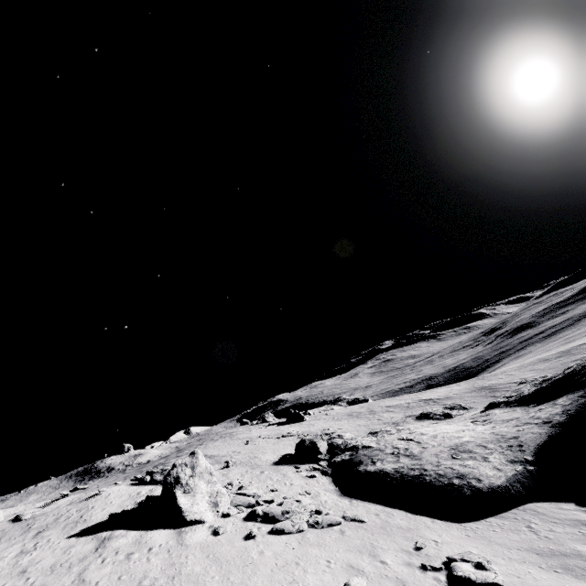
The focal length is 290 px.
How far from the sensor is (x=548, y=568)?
930cm

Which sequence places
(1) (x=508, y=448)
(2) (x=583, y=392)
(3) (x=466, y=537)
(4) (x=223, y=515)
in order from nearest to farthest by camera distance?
(3) (x=466, y=537) → (4) (x=223, y=515) → (1) (x=508, y=448) → (2) (x=583, y=392)

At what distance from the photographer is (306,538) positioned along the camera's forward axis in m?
12.7

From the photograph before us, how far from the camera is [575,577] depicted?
870 centimetres

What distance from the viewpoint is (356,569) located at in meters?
10.2

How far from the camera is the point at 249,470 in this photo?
954 inches

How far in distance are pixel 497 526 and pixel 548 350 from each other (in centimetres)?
8363

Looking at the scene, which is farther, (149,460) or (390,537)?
(149,460)

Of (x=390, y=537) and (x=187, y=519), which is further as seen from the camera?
(x=187, y=519)

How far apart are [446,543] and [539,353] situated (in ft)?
281

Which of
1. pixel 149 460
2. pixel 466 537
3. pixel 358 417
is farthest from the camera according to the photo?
pixel 149 460

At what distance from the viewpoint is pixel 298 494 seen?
18.2m

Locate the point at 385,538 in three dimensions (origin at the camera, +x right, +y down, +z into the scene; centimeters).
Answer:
(387, 1035, 1234)

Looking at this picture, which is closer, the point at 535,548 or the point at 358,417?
the point at 535,548

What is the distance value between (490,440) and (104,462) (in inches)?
3454

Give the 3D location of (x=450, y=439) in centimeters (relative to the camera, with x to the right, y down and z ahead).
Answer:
(1140, 1054, 2114)

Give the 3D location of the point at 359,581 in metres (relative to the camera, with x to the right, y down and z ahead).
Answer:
(2.08, 9.04, 9.17)

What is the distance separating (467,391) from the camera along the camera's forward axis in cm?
4978

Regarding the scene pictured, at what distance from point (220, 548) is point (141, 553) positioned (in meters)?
3.17

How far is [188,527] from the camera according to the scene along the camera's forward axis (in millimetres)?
13914

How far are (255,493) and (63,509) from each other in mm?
10921

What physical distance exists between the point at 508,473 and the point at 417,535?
264 inches

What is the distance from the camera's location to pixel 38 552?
41.2 feet
